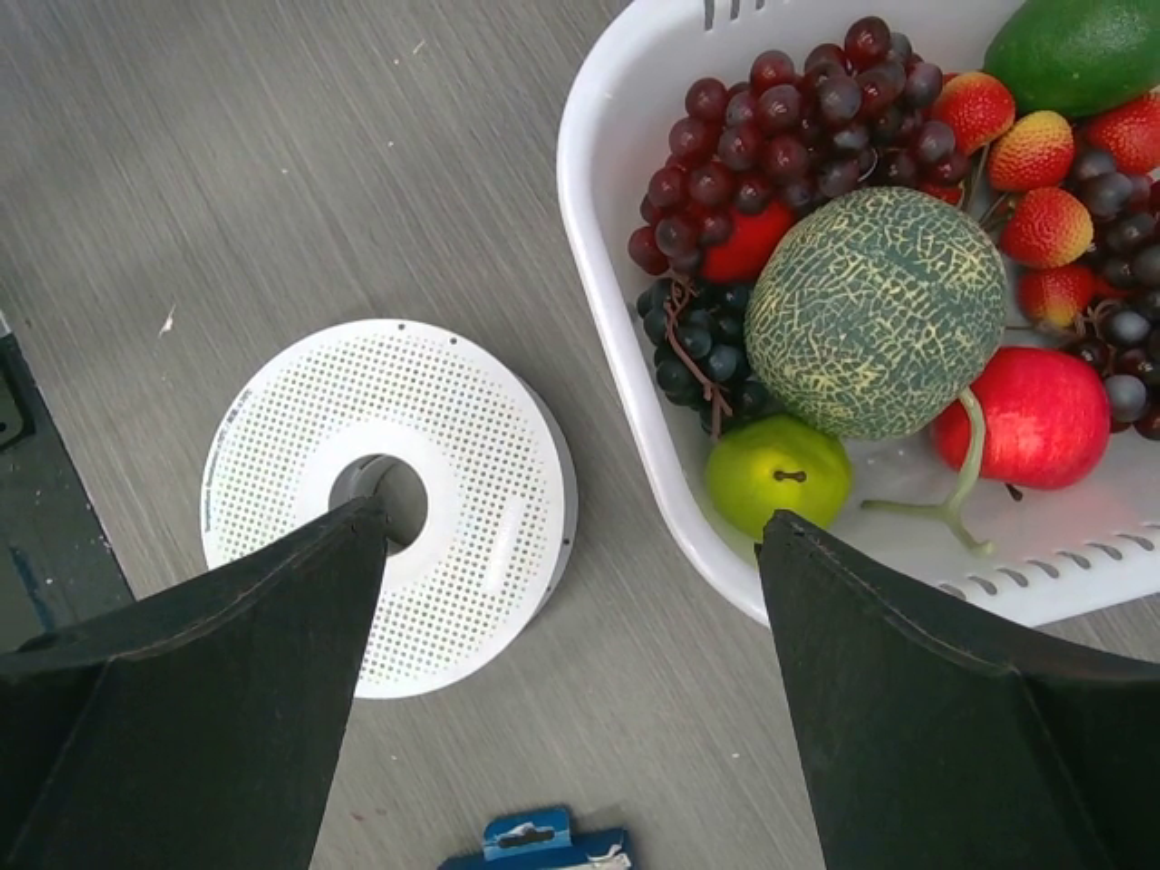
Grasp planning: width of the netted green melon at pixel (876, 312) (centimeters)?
roughly 11.1 centimeters
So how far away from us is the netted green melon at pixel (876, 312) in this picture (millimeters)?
Its depth is about 298 millimeters.
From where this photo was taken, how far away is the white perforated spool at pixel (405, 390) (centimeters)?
Depth: 37.4 centimeters.
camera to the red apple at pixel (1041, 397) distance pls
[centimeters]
Looks like 33.2 centimeters.
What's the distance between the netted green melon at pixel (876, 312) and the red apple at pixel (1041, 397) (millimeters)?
Close to 105 millimeters.
